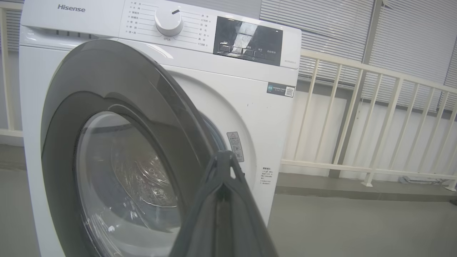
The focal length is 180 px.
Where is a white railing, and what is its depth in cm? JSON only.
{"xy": [343, 63], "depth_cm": 110.4}
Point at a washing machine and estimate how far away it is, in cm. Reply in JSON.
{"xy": [183, 61], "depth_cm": 35.4}
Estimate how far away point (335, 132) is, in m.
1.362
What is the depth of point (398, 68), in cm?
122.9
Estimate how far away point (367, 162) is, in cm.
137.2
